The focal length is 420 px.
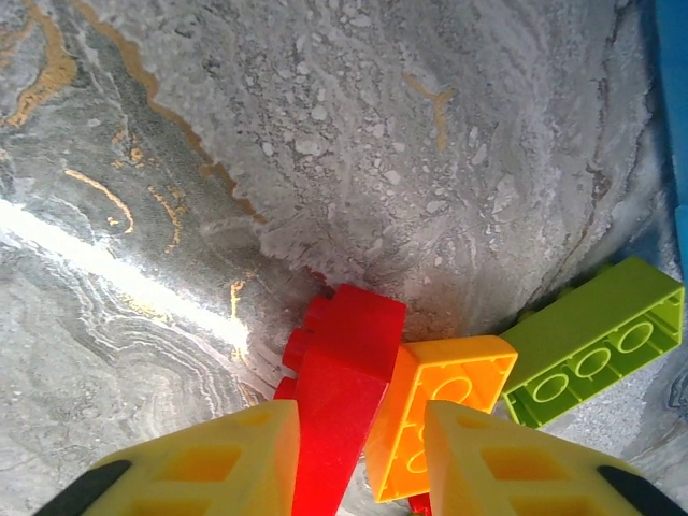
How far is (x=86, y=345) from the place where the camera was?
4.09 inches

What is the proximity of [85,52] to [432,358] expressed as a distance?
0.332 feet

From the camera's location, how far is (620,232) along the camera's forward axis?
0.457ft

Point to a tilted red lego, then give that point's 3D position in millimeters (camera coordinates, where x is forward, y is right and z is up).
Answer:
(344, 376), at (94, -1, -26)

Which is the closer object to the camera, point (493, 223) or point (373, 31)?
point (373, 31)

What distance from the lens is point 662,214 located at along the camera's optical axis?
14.0 cm

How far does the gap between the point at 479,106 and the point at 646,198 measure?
74 mm

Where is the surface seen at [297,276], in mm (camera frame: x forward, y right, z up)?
(111, -14, -5)

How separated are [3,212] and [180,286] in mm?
37

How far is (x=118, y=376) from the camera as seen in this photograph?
11.1 cm

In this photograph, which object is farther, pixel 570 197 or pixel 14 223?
pixel 570 197

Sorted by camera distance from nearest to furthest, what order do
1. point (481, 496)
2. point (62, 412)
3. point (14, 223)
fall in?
point (481, 496)
point (14, 223)
point (62, 412)

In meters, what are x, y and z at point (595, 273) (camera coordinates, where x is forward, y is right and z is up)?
(0.146, 0.086, -0.005)

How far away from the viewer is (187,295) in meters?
0.10

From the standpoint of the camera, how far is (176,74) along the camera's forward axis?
3.12 inches

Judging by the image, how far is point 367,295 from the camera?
0.12m

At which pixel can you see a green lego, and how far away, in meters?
(591, 339), 0.124 meters

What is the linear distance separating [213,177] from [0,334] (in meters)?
0.06

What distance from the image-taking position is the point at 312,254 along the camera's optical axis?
109 millimetres

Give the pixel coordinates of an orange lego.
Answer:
(446,392)
